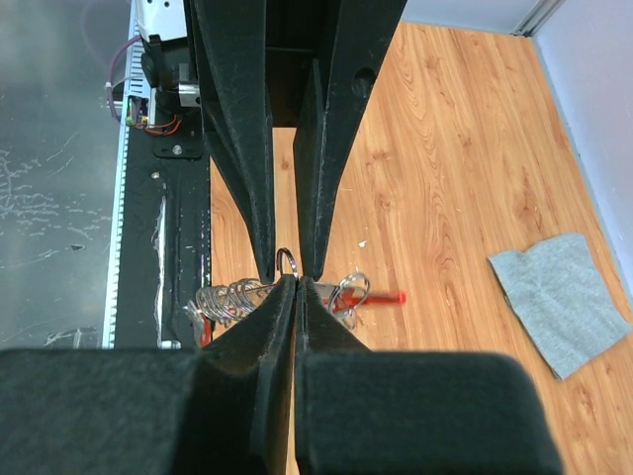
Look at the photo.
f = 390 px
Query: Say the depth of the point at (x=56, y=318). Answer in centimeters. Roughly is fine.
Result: I'd estimate 47 centimeters.
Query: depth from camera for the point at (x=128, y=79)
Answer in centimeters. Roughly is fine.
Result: Estimated at 60 centimeters.
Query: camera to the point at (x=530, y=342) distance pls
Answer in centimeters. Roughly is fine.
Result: That's 60 centimeters.
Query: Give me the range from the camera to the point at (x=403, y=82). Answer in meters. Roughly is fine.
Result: Roughly 0.73 meters.
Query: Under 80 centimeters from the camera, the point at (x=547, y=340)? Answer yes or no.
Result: yes
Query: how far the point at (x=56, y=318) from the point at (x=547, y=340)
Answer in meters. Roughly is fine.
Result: Looks like 0.69 meters.
